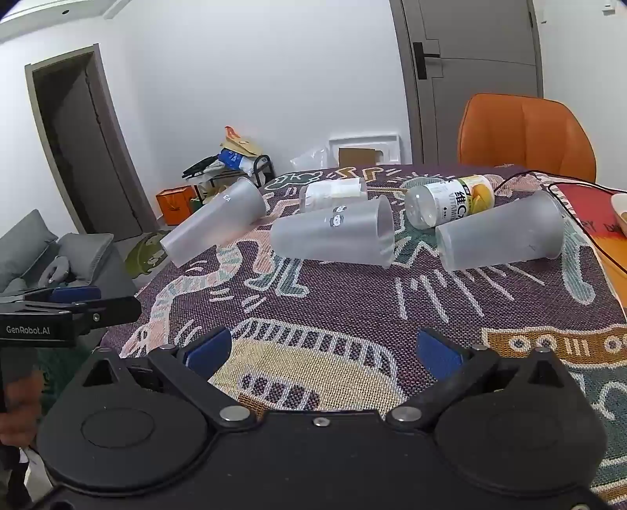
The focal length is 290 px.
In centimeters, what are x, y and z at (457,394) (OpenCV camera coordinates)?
(3.4, 3.4, 6.2)

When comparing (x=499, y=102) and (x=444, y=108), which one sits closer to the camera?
(x=499, y=102)

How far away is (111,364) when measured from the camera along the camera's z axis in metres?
0.066

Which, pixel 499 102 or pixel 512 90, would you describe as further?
pixel 512 90

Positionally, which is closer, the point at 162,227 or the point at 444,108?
the point at 444,108

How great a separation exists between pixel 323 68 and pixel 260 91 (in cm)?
46.8

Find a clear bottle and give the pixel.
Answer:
(333, 192)

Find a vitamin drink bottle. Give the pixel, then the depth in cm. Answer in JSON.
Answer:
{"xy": [450, 200], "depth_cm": 36.6}

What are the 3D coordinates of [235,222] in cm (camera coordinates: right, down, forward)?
(-14.7, -6.2, 48.1)

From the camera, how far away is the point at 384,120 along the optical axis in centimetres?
164.9

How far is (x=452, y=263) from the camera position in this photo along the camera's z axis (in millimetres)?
305

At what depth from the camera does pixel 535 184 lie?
44.2 cm

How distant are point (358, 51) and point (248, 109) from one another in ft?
2.835

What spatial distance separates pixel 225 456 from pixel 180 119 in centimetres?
253.4

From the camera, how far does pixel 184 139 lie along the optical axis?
209.4cm

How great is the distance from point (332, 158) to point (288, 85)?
583 millimetres

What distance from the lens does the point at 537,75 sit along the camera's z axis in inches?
43.27

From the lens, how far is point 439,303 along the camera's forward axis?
0.289 m

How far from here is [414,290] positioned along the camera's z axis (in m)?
0.313
